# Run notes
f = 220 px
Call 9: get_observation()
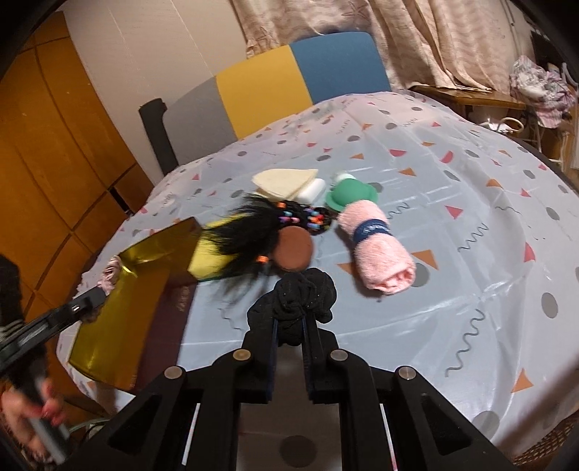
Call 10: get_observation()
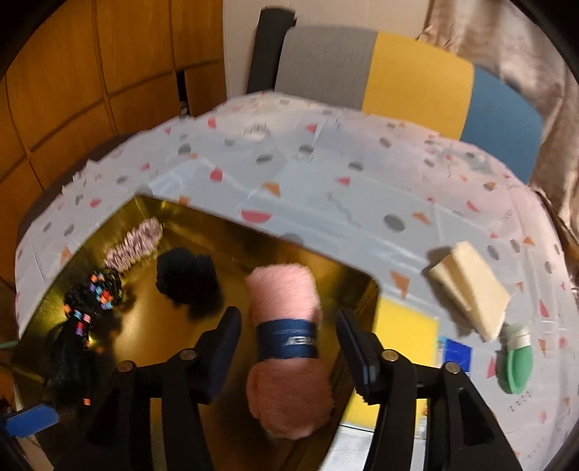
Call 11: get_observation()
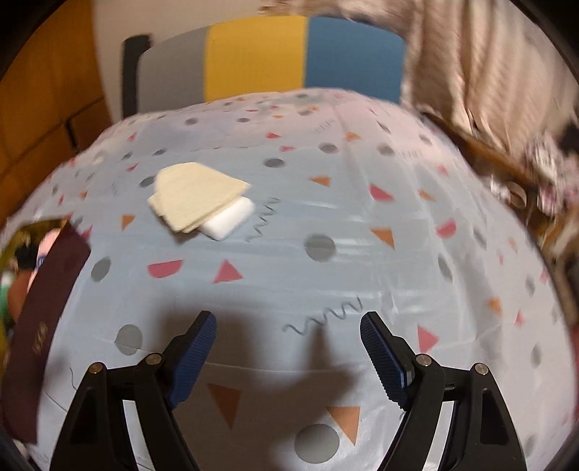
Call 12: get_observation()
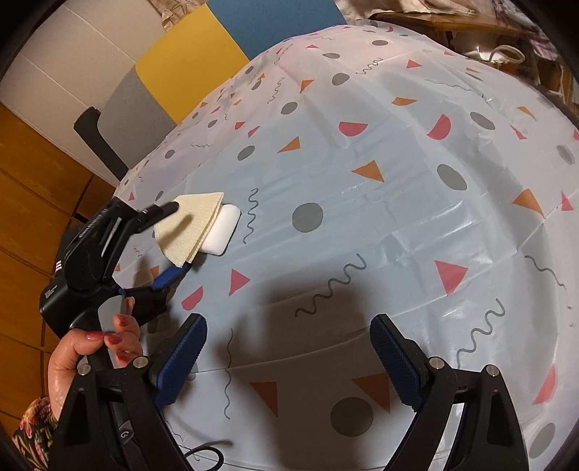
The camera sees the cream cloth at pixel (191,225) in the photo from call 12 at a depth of 0.23 metres.
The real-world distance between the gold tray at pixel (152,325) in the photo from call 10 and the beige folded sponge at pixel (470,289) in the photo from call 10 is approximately 0.30 metres.
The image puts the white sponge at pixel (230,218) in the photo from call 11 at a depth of 0.21 metres.
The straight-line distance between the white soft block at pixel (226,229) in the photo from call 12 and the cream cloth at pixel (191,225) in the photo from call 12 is 0.04 metres.
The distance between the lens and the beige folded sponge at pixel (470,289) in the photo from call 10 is 0.16 metres.
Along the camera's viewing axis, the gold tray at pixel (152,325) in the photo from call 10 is 0.17 metres out.
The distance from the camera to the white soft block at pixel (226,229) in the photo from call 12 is 0.23 metres.
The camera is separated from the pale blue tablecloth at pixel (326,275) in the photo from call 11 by 0.20 metres.
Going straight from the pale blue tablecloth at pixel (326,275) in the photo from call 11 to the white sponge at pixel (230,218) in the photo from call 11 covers 0.11 metres.
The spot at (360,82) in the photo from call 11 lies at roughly 0.59 metres from the camera.
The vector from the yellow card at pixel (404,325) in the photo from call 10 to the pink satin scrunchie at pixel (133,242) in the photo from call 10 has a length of 0.28 metres.
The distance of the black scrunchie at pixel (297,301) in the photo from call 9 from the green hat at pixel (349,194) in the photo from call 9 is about 0.22 metres.
